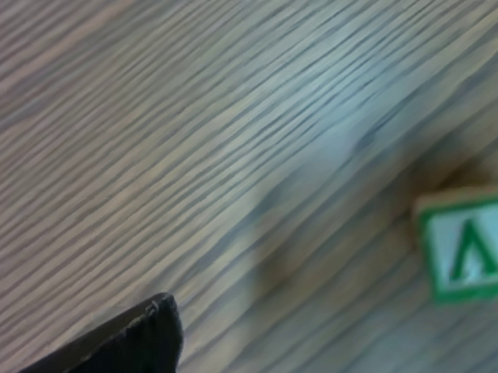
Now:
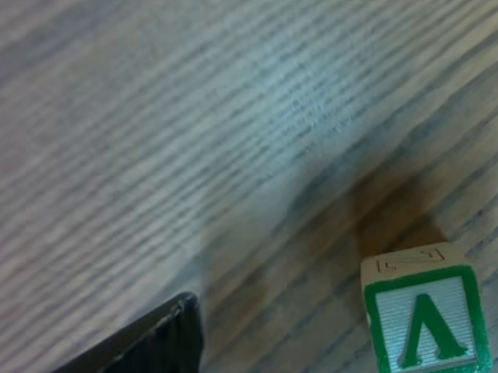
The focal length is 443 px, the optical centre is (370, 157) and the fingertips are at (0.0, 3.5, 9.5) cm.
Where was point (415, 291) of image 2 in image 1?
[465, 218]
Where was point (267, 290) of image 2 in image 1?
[327, 227]
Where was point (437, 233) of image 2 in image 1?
[485, 174]
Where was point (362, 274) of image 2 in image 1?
[415, 208]
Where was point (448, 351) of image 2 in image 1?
[492, 269]
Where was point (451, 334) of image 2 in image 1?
[495, 255]
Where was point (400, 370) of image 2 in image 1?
[450, 284]
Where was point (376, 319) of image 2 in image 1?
[429, 239]
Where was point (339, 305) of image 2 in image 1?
[394, 236]
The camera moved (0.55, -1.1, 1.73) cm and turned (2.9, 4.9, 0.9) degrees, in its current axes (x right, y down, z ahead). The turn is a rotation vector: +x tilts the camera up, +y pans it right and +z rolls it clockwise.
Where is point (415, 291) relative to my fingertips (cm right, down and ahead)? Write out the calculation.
In image 1: (465, 218)
Lens distortion: small
Corrected for the turn = (465, 218) rotated by (-2.9, -4.9, -0.9) degrees = (428, 239)
Parallax in y = 239 − 291 = -52 px
Pixels from centre = 239 − 157 = 82 px
Depth = (focal length × move down − pixels from centre × move ahead) / parallax = (443 × (-1.1) − 82 × 1.73) / (-52) = (-487.3 − 141.86) / (-52) = -629.16 / (-52) = 12.1 cm
Right of the camera = (x − centre x) × depth / focal length = (415 − 370) × 12.1 / 443 = 1.2 cm
Down from the camera = (y − centre y) × depth / focal length = (291 − 157) × 12.1 / 443 = 3.7 cm
Offset = (right, down, depth) − fingertips = (1.2, 3.7, 12.1) − (0.0, 3.5, 9.5) = (1.2, 0.2, 2.6) cm
Between the fingers? no
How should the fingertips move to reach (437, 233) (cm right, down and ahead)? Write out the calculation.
In image 1: (485, 174)
Lens distortion: small
Corrected for the turn = (485, 174) rotated by (-2.9, -4.9, -0.9) degrees = (446, 195)
Parallax in y = 195 − 233 = -38 px
Pixels from centre = 195 − 157 = 38 px
Depth = (focal length × move down − pixels from centre × move ahead) / parallax = (443 × (-1.1) − 38 × 1.73) / (-38) = (-487.3 − 65.74) / (-38) = -553.04 / (-38) = 14.6 cm
Right of the camera = (x − centre x) × depth / focal length = (437 − 370) × 14.6 / 443 = 2.2 cm
Down from the camera = (y − centre y) × depth / focal length = (233 − 157) × 14.6 / 443 = 2.5 cm
Offset = (right, down, depth) − fingertips = (2.2, 2.5, 14.6) − (0.0, 3.5, 9.5) = (2.2, -1.0, 5.1) cm
Between the fingers? no
